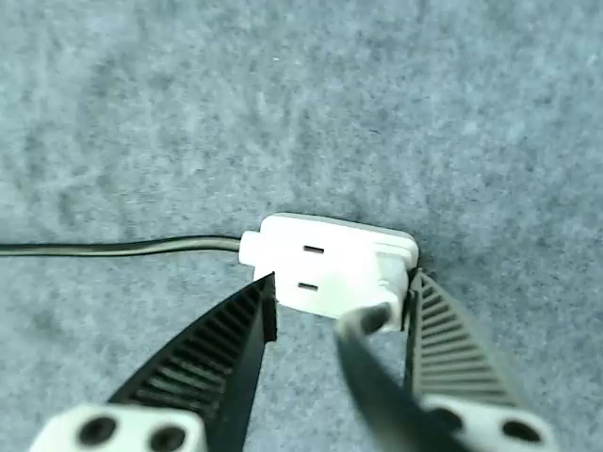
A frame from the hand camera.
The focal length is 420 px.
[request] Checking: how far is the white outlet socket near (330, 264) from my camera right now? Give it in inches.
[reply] 5.4
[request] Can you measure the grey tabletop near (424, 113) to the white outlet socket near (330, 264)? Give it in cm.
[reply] 5.6
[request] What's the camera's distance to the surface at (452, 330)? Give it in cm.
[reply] 10.2
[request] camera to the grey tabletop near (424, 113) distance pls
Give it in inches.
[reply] 5.2
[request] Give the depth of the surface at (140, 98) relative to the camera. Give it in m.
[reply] 0.143
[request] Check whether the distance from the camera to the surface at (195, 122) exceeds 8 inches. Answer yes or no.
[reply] no
